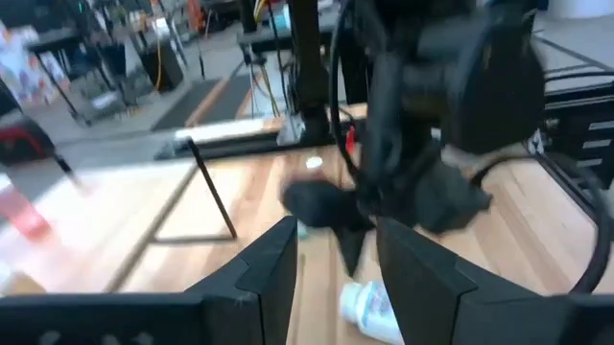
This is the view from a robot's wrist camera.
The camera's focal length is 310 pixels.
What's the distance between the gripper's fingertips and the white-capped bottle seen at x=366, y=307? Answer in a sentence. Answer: From the end effector fingertips to the white-capped bottle seen at x=366, y=307 it is 24 centimeters.
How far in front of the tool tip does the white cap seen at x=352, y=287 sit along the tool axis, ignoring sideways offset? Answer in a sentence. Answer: The approach-axis offset between the TCP and the white cap seen at x=352, y=287 is 18 centimeters.
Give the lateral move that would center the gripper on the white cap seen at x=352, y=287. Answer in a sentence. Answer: Compared with the fingertips, the white cap seen at x=352, y=287 sits off to the side by 4 centimeters to the right.
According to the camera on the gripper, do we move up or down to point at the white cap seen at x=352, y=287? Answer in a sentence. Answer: Aiming the end effector at the white cap seen at x=352, y=287 requires, in the camera image, a move down.
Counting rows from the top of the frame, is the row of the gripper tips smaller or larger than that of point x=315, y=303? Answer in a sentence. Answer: The row number is smaller for the gripper tips.
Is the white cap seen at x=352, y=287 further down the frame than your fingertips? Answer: Yes.
